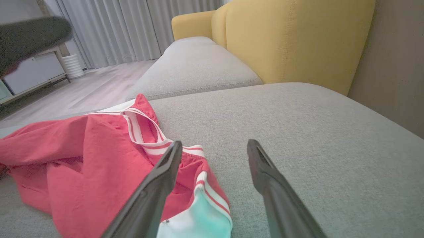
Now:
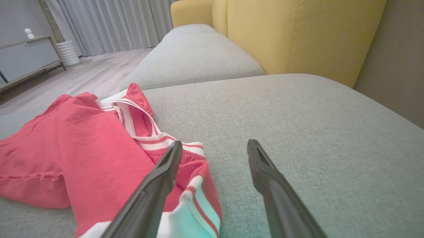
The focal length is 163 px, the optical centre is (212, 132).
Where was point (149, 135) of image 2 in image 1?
[155, 141]
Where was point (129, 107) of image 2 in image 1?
[136, 115]
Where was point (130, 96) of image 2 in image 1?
[136, 105]
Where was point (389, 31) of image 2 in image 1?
[378, 40]
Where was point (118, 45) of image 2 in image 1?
[121, 58]
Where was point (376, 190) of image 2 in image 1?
[360, 185]
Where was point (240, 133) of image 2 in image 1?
[238, 137]
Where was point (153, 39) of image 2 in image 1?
[155, 52]
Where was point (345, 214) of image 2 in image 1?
[331, 206]
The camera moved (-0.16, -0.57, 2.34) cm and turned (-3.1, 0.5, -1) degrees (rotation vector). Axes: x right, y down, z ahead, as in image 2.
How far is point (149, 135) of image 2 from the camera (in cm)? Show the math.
Match in image 1: (155, 141)
Lens distortion: small
With the camera's turn undone = (155, 141) rotated by (3.1, -0.5, 1) degrees = (153, 131)
Parallax in x = 153 - 149 = 4 px, too small to triangulate
Depth ≈ 22.7 cm
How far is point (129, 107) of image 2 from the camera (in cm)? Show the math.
Match in image 1: (136, 115)
Lens distortion: small
With the camera's turn undone = (136, 115) rotated by (3.1, -0.5, 1) degrees = (134, 105)
Parallax in x = 134 - 129 = 5 px, too small to triangulate
Depth ≈ 24.5 cm
